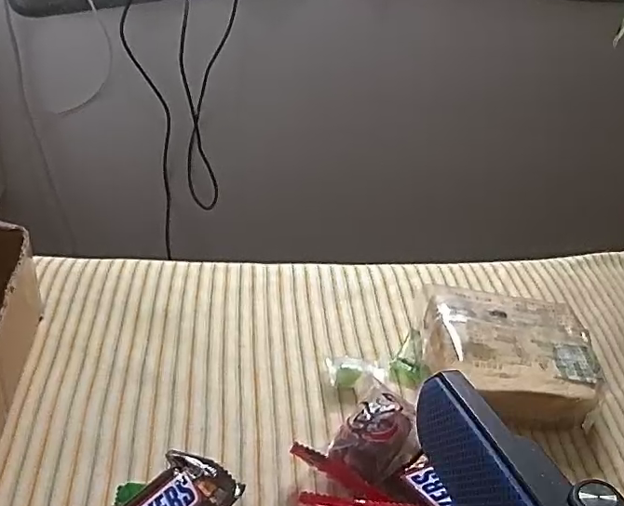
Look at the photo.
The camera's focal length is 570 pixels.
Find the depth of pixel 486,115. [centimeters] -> 71.1
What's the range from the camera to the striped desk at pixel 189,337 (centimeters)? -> 34.7
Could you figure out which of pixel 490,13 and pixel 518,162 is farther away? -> pixel 518,162
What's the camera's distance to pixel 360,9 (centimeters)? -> 61.8
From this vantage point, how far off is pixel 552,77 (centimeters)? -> 69.5
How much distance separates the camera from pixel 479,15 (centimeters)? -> 63.9
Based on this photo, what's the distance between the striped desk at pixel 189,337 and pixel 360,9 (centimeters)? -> 44.8
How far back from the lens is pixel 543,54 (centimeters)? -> 67.5
